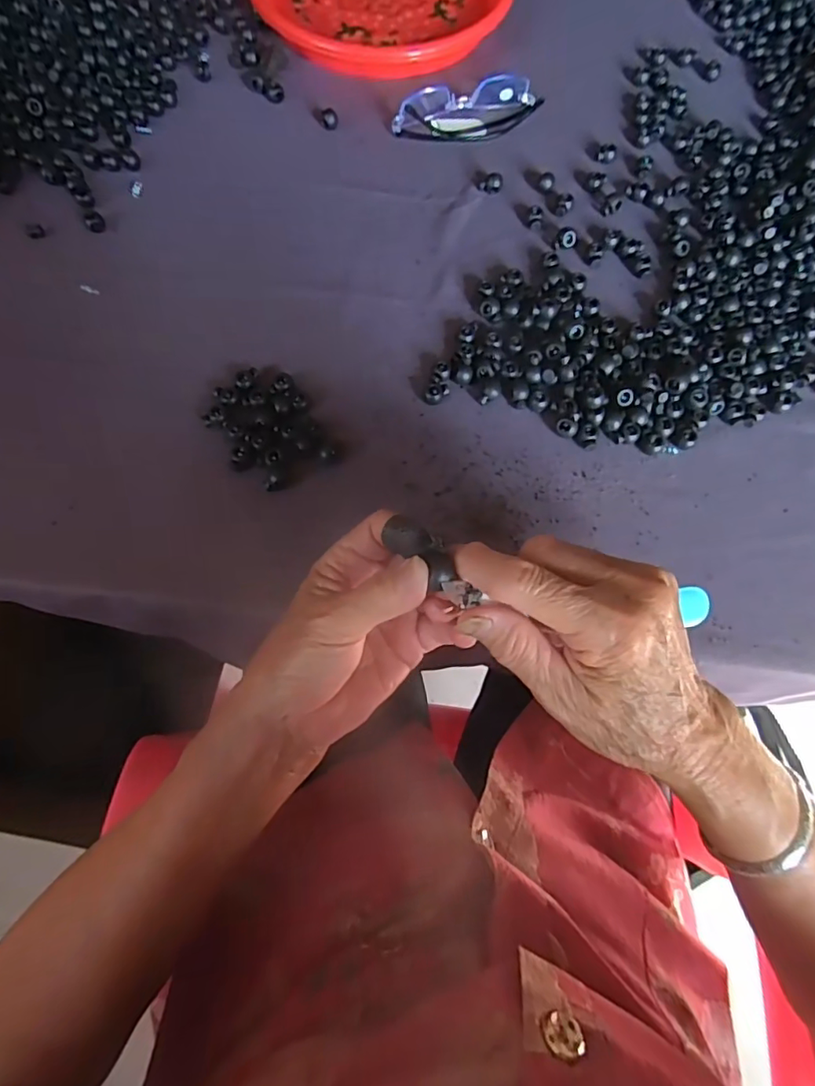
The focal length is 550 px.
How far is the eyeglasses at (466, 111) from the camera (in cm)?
49.6
